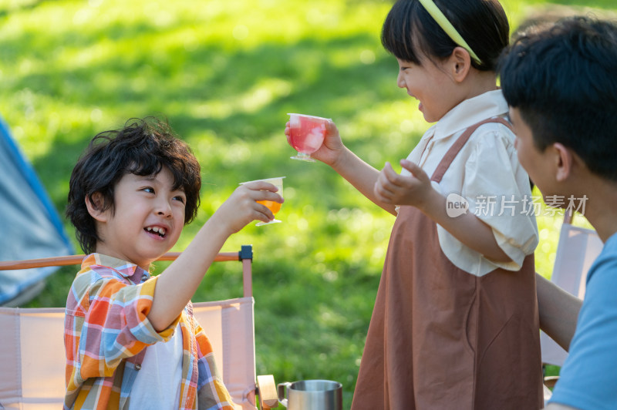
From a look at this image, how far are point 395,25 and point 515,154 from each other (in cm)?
61

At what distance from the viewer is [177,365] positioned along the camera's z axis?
4355 mm

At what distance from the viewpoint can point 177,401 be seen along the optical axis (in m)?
4.28

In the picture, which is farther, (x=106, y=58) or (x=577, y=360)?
(x=106, y=58)

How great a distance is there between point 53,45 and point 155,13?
8.29 ft

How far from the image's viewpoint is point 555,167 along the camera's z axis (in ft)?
10.9

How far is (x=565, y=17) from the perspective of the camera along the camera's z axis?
3.58 metres

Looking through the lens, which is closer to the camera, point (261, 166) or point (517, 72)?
point (517, 72)

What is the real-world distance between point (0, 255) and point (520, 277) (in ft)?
16.6

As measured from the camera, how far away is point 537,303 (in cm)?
418

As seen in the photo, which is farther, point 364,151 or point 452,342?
point 364,151

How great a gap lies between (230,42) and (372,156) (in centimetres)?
585

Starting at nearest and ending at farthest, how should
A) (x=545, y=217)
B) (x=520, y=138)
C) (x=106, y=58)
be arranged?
(x=520, y=138) < (x=545, y=217) < (x=106, y=58)

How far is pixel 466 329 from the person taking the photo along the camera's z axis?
12.8ft

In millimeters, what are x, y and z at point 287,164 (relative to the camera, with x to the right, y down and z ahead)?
(-182, -347, 12656)

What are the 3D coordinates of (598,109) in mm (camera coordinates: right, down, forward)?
(608, -202, 3105)

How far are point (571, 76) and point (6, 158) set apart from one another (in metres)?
6.55

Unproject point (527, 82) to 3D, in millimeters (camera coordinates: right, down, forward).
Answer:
(480, -269, 3250)

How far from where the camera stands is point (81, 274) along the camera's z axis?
13.4 feet

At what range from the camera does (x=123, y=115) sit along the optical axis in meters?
14.0

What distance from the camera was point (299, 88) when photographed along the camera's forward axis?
15.6m

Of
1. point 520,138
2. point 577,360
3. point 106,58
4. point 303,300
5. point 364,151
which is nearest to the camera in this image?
point 577,360

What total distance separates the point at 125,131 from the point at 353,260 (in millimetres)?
5357
